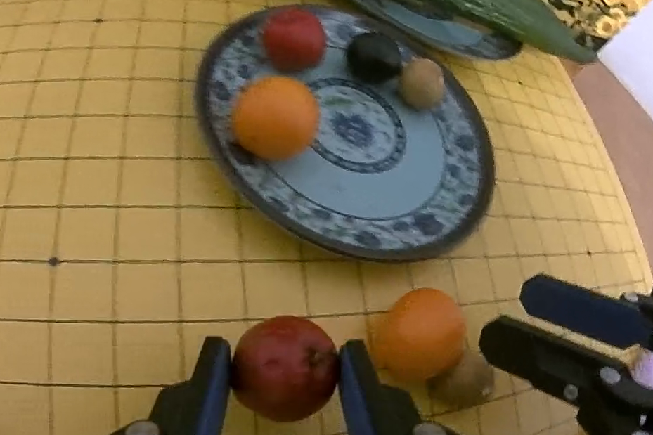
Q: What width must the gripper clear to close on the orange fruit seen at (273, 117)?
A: 3.3 cm
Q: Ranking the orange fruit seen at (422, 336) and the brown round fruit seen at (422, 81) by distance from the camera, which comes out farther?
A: The brown round fruit
